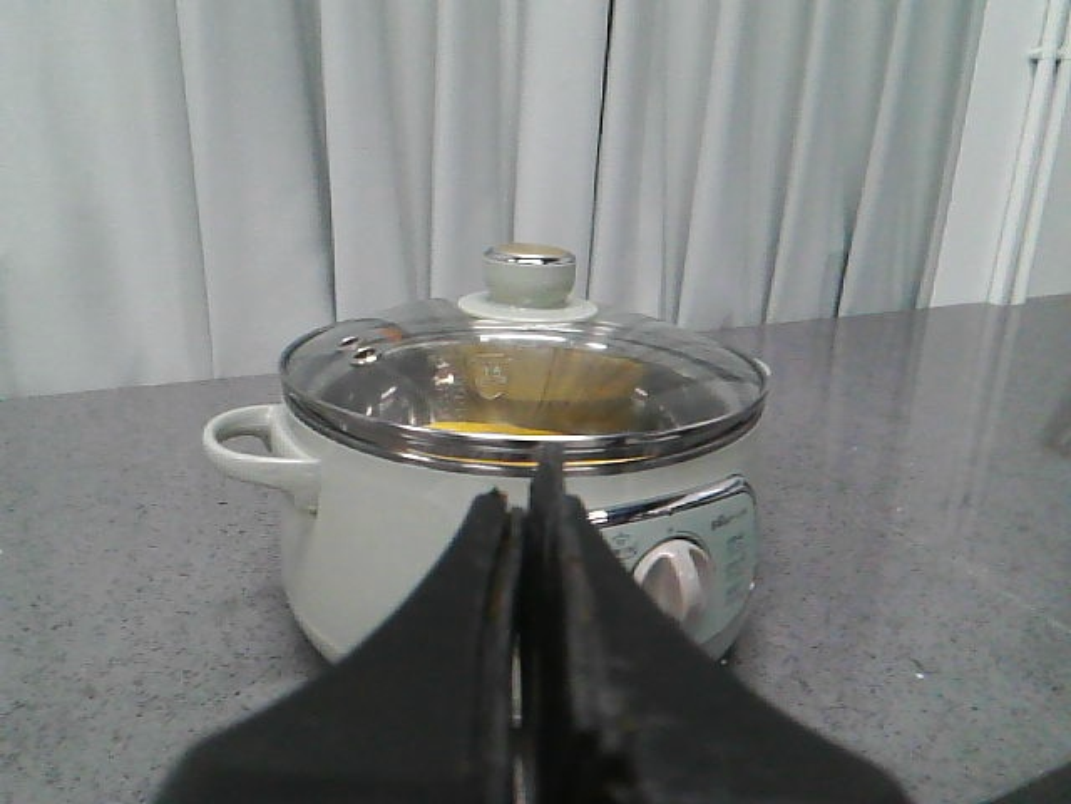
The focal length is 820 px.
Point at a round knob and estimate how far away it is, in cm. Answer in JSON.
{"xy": [675, 573], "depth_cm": 32.1}
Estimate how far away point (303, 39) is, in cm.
73.7
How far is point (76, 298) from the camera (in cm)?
72.8
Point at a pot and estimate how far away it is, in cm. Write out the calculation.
Location: (347, 431)
Endpoints: (208, 455), (754, 447)
Apparent span = sqrt((754 - 208)^2 + (455 - 447)^2) = 546 px
Real span: about 23.3 cm
Depth = focal length * real span / apparent span = 820 * 23.3 / 546 = 35.0 cm
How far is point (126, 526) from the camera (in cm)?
53.1
